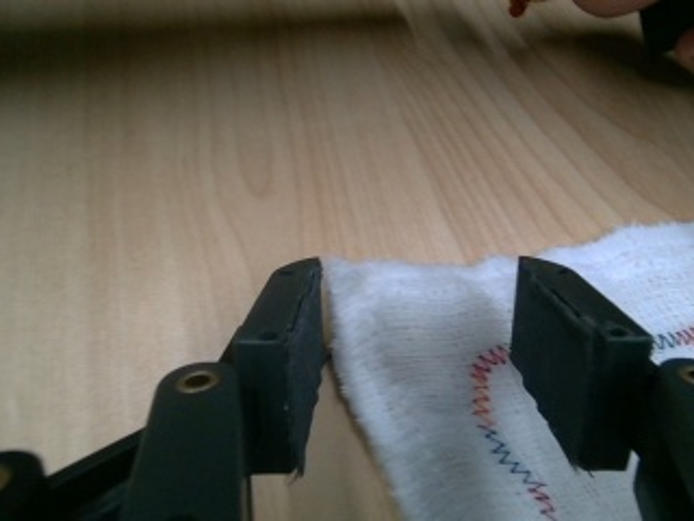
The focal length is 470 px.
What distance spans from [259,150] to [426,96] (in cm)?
5.8

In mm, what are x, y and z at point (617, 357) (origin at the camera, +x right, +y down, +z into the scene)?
(38, 14, 63)

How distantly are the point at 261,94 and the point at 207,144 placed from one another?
0.025 metres

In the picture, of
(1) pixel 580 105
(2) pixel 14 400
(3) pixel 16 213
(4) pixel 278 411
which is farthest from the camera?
(1) pixel 580 105

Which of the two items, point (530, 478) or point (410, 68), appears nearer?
point (530, 478)

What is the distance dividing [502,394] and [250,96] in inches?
4.40

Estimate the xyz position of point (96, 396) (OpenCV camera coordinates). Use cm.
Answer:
(-5.2, 2.8, 10.2)

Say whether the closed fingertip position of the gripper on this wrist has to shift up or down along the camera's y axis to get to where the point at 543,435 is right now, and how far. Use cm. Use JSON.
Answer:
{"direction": "down", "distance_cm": 2.5}

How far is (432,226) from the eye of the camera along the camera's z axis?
12.8cm

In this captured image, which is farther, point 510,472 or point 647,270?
point 647,270

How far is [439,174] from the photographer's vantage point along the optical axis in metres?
0.137

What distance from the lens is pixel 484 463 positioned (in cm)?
8.6

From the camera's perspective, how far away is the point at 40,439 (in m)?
0.097

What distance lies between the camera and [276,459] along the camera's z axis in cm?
6.9

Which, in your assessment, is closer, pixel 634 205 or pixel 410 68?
pixel 634 205

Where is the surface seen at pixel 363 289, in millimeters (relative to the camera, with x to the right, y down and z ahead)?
(4, 7, 109)

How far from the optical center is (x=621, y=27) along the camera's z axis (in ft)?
0.593

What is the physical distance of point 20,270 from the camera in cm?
11.4

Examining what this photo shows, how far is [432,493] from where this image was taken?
88mm

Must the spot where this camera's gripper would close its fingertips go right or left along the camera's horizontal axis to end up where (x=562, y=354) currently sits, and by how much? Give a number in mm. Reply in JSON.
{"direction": "right", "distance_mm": 18}

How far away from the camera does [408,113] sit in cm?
14.8

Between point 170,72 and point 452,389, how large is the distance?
0.410 ft

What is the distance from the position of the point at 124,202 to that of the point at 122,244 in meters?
0.012

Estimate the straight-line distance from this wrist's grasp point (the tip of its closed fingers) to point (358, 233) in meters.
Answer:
0.025

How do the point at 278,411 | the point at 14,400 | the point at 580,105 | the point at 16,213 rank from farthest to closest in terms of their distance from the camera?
the point at 580,105 > the point at 16,213 > the point at 14,400 > the point at 278,411

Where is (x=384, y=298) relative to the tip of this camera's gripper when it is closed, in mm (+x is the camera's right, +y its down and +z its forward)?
(-7, 0, 1)

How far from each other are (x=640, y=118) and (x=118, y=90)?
170mm
